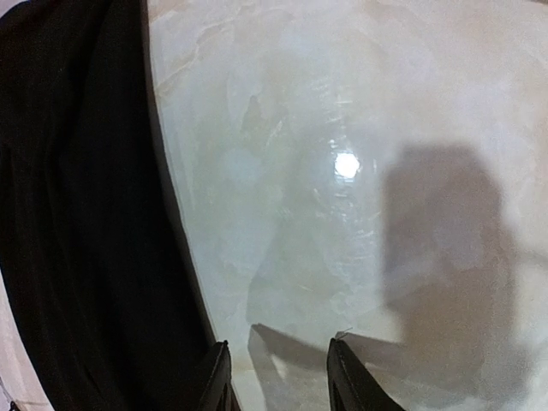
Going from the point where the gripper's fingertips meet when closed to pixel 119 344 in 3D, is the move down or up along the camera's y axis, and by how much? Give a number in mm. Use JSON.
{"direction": "down", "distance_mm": 18}

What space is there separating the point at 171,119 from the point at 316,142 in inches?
2.60

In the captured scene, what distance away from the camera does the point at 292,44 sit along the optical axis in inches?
3.83

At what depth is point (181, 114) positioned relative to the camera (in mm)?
118

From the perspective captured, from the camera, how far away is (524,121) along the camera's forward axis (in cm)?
6.8

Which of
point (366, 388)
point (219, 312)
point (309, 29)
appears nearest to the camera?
point (366, 388)

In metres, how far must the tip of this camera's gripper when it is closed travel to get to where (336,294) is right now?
0.029

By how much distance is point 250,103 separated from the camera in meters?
0.105

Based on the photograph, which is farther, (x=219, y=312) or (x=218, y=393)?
(x=219, y=312)

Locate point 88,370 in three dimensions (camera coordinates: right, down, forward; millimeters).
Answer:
(-124, 110, 144)

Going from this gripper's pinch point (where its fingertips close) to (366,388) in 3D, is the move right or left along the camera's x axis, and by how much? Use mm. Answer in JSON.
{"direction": "right", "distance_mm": 22}

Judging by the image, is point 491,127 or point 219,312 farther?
point 219,312

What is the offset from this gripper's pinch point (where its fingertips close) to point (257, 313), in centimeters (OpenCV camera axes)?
(-0.8, -1.0, 1.5)

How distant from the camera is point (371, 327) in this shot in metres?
0.092

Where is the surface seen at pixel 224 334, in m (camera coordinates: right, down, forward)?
(-0.022, 0.055, 0.115)

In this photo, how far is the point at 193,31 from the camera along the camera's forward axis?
0.114 metres

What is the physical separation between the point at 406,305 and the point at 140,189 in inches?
4.55

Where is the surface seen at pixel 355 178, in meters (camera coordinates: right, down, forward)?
(0.026, -0.008, 0.092)

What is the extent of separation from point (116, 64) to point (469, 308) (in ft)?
0.617

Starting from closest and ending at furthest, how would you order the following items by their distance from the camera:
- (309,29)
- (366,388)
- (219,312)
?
1. (366,388)
2. (309,29)
3. (219,312)

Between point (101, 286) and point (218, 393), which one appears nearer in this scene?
point (218, 393)

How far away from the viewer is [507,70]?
0.069 meters

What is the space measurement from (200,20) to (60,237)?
0.139 metres

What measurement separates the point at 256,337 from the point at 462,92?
0.384 ft

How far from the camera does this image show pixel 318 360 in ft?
0.326

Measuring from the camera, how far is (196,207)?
4.57 inches
